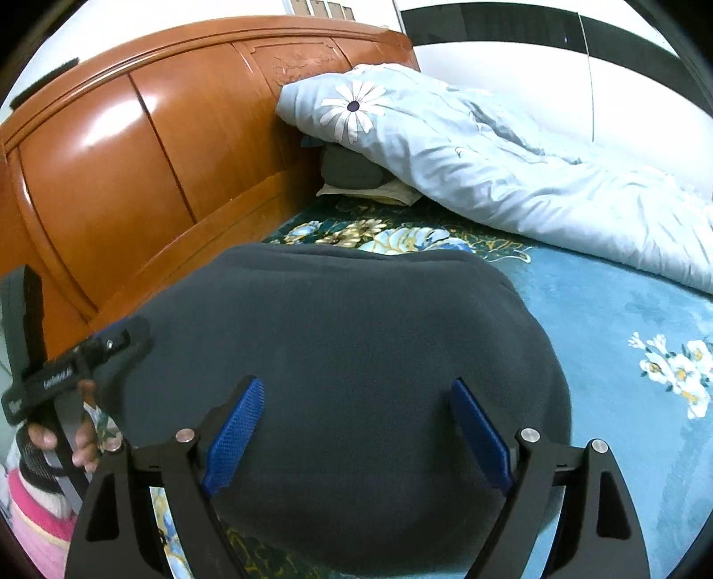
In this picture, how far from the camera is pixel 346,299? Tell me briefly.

Looks like 171 millimeters.

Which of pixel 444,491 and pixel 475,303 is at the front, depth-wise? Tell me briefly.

I'd say pixel 444,491.

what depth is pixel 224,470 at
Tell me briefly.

I'd say 66 millimeters.

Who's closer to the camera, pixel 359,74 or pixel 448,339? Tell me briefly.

Pixel 448,339.

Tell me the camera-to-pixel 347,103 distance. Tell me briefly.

It's about 422 millimeters away.

